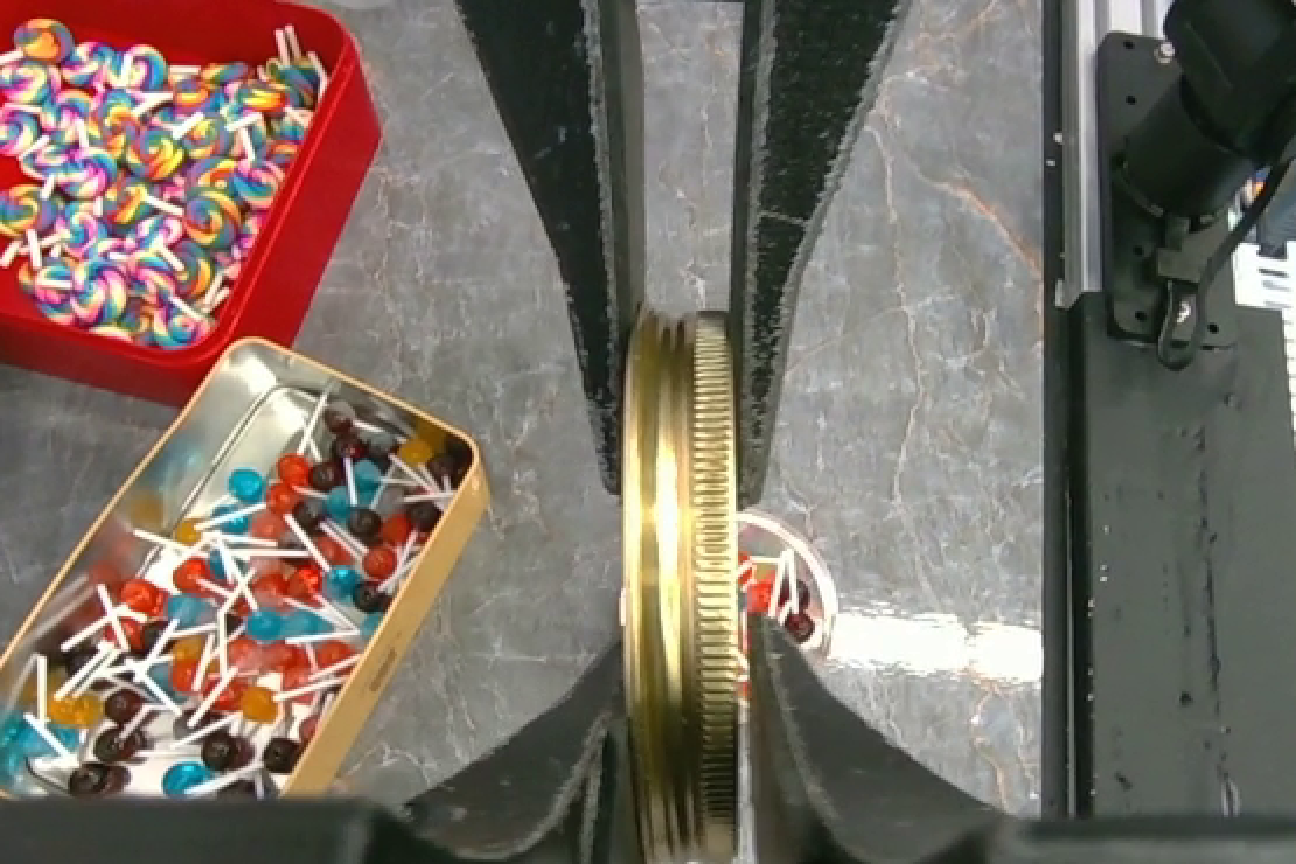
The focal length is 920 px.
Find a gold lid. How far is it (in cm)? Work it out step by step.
Position in the image: (678, 400)
Opposite edges: (680, 318), (680, 862)
Apparent size = 862 - 318 = 544 px
Real size ≈ 7.3 cm
Depth = focal length · real size / apparent size = 920 · 7.3 / 544 = 12.3 cm
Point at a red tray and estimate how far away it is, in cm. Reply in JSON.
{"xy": [194, 19], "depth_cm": 43.1}
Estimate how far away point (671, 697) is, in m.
0.113
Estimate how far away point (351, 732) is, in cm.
36.8
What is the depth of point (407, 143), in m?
0.465
